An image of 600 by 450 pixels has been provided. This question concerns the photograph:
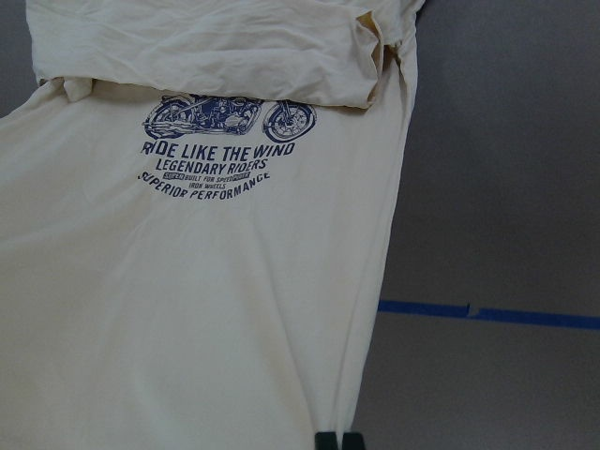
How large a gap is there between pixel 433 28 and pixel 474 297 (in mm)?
245

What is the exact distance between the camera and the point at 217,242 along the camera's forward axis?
0.343 metres

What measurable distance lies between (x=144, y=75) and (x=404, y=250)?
290 mm

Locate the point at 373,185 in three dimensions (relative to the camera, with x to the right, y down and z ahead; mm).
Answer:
(58, -31, 345)

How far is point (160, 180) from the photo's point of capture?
376mm

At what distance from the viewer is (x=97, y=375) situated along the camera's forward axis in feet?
1.035

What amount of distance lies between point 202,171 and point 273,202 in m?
0.074

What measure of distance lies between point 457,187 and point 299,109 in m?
0.154

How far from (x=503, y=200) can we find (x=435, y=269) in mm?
82

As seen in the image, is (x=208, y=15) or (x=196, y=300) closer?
(x=196, y=300)

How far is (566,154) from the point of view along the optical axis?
362 millimetres

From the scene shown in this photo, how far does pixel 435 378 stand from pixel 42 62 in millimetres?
475

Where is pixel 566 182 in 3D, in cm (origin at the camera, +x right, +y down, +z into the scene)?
(22.0, -3.4, 35.9)

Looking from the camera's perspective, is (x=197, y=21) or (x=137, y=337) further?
(x=197, y=21)

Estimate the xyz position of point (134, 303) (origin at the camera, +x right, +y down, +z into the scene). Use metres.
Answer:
(-0.129, 0.062, 0.336)

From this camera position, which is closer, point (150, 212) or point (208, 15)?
point (150, 212)

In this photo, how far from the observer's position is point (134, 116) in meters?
0.414

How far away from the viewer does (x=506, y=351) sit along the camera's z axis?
0.353 meters

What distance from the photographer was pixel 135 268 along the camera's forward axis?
0.349 meters

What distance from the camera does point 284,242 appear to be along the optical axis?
33.0 centimetres

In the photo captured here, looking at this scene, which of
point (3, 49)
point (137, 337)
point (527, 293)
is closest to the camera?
point (137, 337)

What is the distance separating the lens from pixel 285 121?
0.379 meters

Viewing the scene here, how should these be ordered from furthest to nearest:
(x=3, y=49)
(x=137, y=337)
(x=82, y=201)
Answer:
(x=3, y=49) > (x=82, y=201) > (x=137, y=337)
